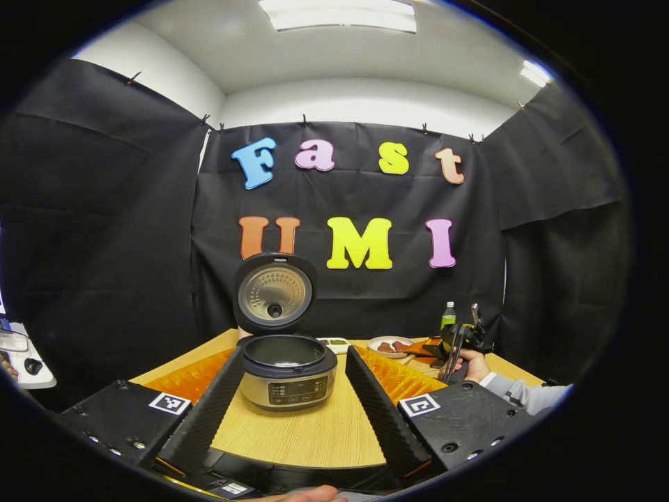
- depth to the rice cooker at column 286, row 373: 36 cm
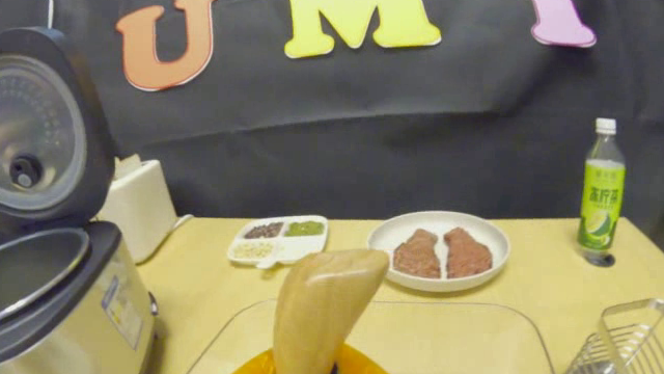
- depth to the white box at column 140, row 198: 55 cm
